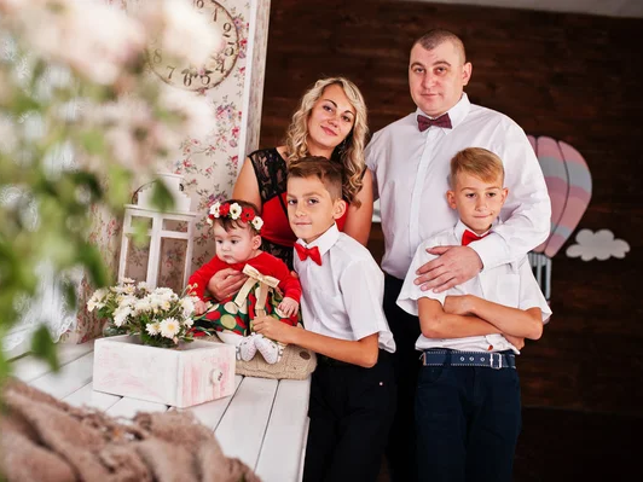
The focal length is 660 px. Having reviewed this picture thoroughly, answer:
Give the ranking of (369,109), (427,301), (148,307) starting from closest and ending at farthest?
(148,307) < (427,301) < (369,109)

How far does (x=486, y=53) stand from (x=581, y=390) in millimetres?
2985

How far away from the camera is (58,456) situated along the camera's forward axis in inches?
29.4

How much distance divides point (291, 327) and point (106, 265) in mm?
744

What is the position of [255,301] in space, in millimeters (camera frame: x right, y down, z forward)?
(-197, 181, 1963)

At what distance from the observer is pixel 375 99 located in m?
5.62

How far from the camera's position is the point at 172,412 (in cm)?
103

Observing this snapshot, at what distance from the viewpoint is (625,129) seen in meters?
5.74

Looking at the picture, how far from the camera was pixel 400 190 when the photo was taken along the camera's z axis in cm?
233

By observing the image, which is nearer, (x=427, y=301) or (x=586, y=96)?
(x=427, y=301)

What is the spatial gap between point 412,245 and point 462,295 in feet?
1.06

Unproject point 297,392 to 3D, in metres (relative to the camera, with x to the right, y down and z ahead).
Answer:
(-0.06, 0.39, 1.71)

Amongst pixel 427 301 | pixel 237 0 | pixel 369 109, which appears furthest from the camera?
pixel 369 109

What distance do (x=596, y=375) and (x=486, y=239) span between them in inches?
163

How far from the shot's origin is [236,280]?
2043 mm

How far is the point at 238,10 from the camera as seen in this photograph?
2470mm

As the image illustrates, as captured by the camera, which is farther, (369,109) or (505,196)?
(369,109)

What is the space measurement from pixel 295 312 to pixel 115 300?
1.70ft

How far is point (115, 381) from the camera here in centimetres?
148

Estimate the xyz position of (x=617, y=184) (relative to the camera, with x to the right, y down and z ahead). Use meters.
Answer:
(2.54, -0.49, 5.72)

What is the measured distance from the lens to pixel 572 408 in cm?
563

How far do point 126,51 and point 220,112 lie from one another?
6.82 ft

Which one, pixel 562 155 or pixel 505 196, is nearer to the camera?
pixel 505 196
